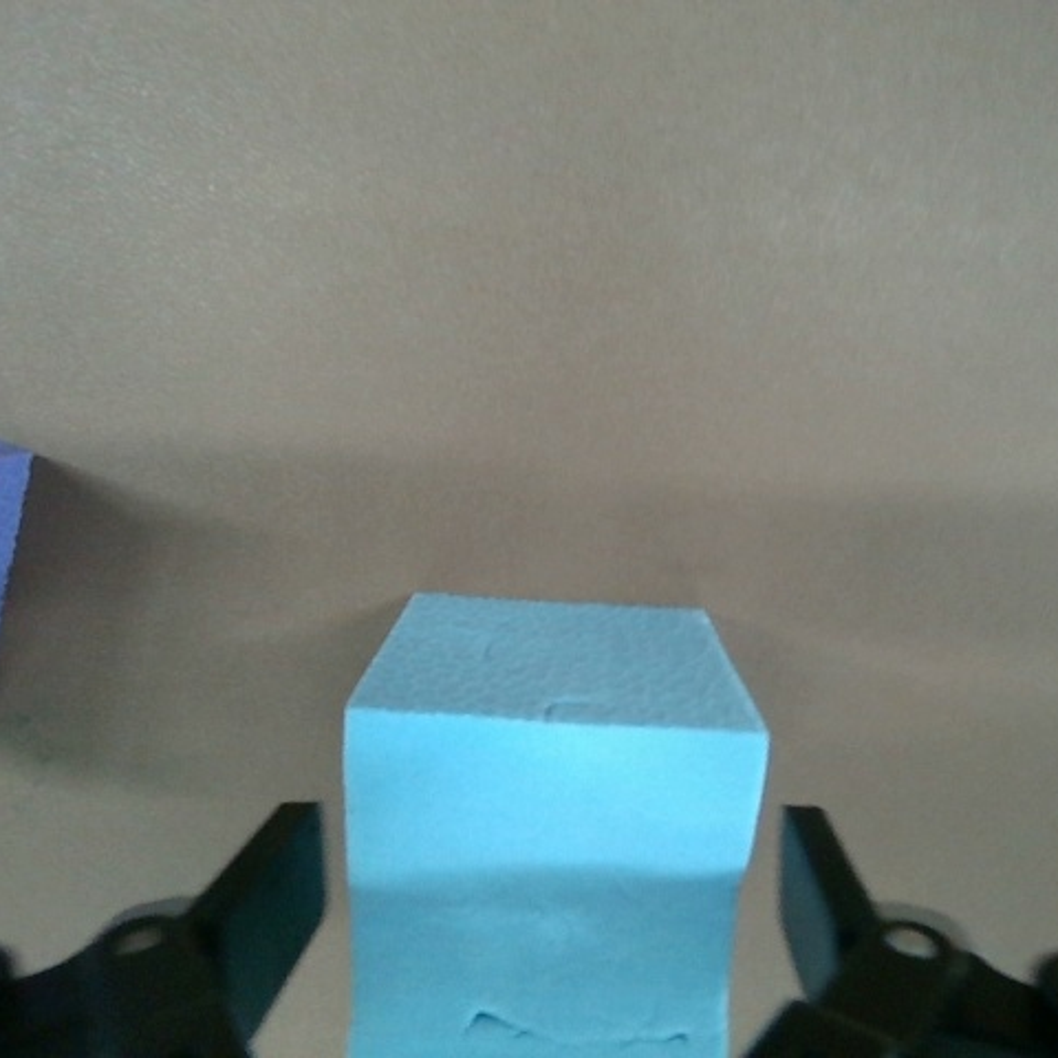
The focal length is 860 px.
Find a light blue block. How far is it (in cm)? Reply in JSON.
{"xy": [556, 761], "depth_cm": 11.6}
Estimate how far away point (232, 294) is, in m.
0.16
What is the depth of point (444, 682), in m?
0.13
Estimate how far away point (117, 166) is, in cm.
15.2
